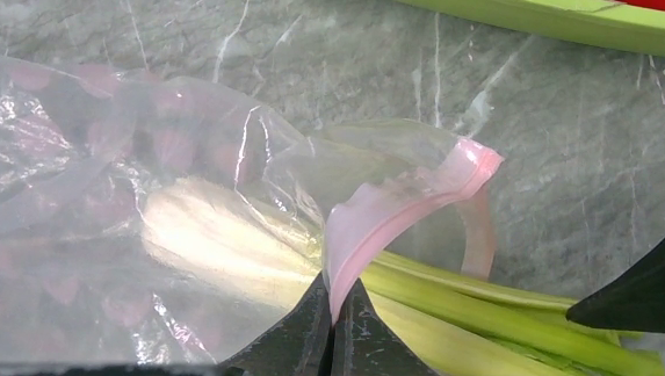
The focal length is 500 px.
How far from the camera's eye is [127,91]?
33.5 cm

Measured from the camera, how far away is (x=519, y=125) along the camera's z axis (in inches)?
12.23

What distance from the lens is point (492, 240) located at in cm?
30.2

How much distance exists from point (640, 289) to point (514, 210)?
0.109m

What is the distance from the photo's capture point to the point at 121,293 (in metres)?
0.319

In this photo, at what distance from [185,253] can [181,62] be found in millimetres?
123

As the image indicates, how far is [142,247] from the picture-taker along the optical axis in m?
0.323

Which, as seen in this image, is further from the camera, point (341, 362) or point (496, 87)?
point (496, 87)

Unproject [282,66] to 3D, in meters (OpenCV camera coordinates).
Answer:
(-0.031, -0.077, 0.329)

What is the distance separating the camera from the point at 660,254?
18.8 centimetres

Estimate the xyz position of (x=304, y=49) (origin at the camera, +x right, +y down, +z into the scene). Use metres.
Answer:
(-0.017, -0.088, 0.329)

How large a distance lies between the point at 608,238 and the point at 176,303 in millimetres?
271

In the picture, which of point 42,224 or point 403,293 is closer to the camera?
point 403,293

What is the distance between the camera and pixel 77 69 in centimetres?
34.0

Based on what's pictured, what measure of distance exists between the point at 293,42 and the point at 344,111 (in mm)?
56

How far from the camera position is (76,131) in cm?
33.4

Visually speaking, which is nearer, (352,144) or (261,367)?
(261,367)

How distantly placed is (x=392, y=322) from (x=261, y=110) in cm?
16.3

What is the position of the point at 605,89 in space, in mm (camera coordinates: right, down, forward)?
(172, -62, 309)

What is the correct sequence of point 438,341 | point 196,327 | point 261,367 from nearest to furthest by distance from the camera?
1. point 261,367
2. point 438,341
3. point 196,327

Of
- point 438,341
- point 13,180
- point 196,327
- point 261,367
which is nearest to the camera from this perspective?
point 261,367

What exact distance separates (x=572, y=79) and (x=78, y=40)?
320mm

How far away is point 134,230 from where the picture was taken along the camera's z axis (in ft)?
1.065
